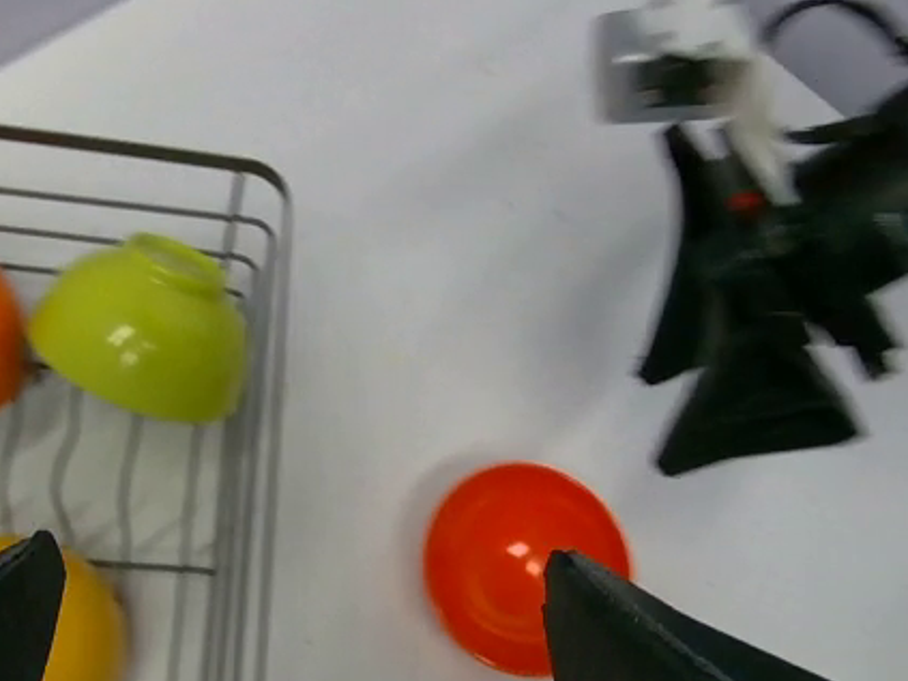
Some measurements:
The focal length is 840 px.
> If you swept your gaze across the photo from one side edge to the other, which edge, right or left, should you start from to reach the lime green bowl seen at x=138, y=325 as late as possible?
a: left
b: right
b: right
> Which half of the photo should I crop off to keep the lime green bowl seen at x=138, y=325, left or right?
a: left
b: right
b: right
